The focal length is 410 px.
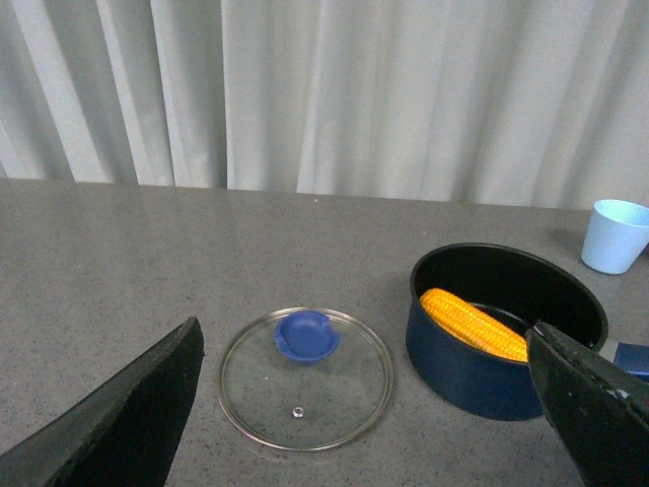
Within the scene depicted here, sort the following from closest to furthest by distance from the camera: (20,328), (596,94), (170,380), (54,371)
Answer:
(170,380), (54,371), (20,328), (596,94)

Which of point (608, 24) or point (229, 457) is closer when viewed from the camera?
point (229, 457)

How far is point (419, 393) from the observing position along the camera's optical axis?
1.237ft

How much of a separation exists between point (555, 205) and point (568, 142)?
0.395ft

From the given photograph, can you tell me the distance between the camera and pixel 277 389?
37.5cm

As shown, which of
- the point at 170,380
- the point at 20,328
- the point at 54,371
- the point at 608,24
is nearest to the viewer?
the point at 170,380

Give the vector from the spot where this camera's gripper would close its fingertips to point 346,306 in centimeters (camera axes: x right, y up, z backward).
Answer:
(1.8, -4.7, -37.9)

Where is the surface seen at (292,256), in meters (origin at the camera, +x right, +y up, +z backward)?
(-0.044, -0.009, -0.572)

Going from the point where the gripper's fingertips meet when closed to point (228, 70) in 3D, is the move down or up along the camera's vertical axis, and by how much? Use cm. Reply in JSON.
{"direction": "up", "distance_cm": 29.2}

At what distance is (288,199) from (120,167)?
0.335 m

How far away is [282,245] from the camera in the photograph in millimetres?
596

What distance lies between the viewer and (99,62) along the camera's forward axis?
25.95 inches

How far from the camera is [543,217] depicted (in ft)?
2.253

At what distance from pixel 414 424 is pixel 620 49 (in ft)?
2.054

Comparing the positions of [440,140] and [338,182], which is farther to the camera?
[338,182]

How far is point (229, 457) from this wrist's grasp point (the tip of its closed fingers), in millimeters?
273

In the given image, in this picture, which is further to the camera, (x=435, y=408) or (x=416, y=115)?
(x=416, y=115)

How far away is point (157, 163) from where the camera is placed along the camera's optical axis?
731 mm

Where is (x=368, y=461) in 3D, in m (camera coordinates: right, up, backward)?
(0.036, -0.168, -0.320)

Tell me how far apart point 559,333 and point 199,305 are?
43.7 centimetres

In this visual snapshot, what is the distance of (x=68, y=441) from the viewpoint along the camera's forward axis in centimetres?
6.2

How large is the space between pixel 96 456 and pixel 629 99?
79.7cm

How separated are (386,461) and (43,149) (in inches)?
32.11

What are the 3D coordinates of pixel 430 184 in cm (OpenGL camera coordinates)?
(19.0, 11.6, -72.1)

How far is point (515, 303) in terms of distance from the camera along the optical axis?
1.481 ft

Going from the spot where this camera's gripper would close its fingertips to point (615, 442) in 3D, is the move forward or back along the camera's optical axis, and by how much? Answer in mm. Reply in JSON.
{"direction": "back", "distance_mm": 29}

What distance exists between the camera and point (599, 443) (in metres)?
0.077
